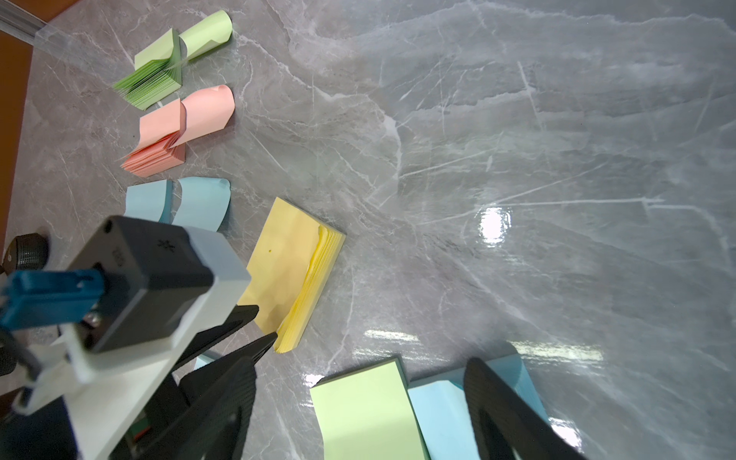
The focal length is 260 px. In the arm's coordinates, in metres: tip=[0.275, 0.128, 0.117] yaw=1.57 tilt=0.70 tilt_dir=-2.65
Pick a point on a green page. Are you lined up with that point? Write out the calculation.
Green page: at (369, 427)
Spot straight below the gripper: (414, 316)
Error right in the picture ≈ -0.033 m
Error up in the picture ≈ -0.075 m
Picture right, in the arm's axes = (cos(yaw), sin(yaw)) = (cos(1.57), sin(1.57)) = (0.001, 1.000)
Picture up, in the arm's axes = (-sin(yaw), cos(yaw)) = (-1.000, 0.001)
Move = error right × picture right + error up × picture up = -0.033 × (0.001, 1.000) + (-0.075) × (-1.000, 0.001) = (0.075, -0.033) m
Target = tip + move = (0.275, 0.128) + (0.075, -0.033) = (0.350, 0.095) m
Distance to move = √(0.075² + (-0.033)²) = 0.082 m
Lined up (within 0.02 m)? 0.082 ≥ 0.02, so no
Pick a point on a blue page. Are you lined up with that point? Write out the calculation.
Blue page: at (205, 192)
Spot straight below the gripper: (414, 316)
Error right in the picture ≈ -0.225 m
Error up in the picture ≈ 0.107 m
Picture right, in the arm's axes = (cos(yaw), sin(yaw)) = (cos(1.57), sin(1.57)) = (0.001, 1.000)
Picture up, in the arm's axes = (-sin(yaw), cos(yaw)) = (-1.000, 0.001)
Move = error right × picture right + error up × picture up = -0.225 × (0.001, 1.000) + 0.107 × (-1.000, 0.001) = (-0.107, -0.225) m
Target = tip + move = (0.275, 0.128) + (-0.107, -0.225) = (0.168, -0.097) m
Distance to move = √((-0.107)² + (-0.225)²) = 0.249 m
Lined up (within 0.02 m)? 0.249 ≥ 0.02, so no
